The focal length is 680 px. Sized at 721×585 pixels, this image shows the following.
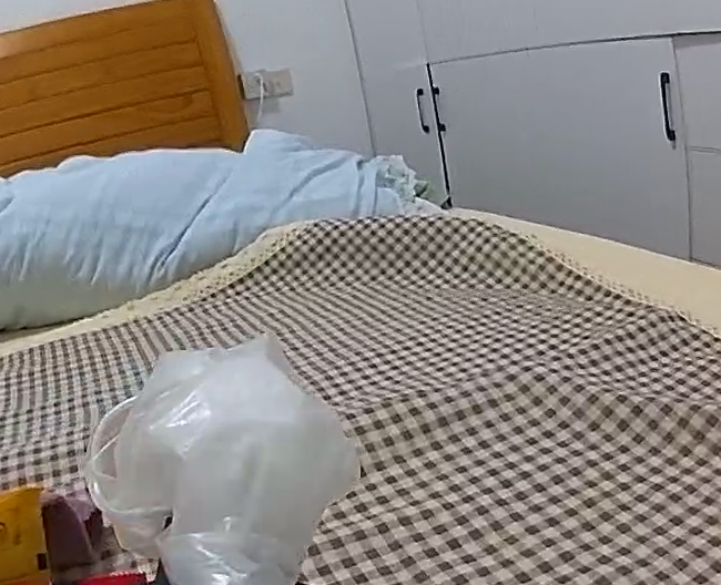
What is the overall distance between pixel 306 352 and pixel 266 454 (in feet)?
1.580

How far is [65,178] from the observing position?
86.1 centimetres

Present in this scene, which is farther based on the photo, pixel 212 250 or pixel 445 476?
pixel 212 250

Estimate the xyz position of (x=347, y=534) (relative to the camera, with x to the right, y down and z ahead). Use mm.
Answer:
(-4, 120, 328)

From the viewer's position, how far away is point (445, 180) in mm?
1918

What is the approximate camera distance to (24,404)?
0.548 meters

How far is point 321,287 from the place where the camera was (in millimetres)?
773

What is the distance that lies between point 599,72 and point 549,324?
906 millimetres

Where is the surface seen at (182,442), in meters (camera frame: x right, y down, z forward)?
(-0.027, 0.023, 0.099)

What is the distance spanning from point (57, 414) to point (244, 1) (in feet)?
5.870

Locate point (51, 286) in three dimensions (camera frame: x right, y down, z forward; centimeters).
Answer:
(-37.9, -1.2, 78.3)

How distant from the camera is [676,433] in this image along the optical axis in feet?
1.204

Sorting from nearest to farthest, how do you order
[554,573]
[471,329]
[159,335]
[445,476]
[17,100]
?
1. [554,573]
2. [445,476]
3. [471,329]
4. [159,335]
5. [17,100]

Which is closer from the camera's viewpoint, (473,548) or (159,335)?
(473,548)

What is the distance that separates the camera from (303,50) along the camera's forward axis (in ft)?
6.886

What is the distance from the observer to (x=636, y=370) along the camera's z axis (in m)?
0.451

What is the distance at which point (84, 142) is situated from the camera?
1785 millimetres

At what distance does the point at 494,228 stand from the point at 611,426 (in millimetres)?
359

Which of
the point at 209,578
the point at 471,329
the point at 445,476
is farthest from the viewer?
the point at 471,329

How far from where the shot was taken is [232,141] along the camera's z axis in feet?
6.444

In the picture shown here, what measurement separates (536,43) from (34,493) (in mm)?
1413

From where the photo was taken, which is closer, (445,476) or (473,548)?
(473,548)
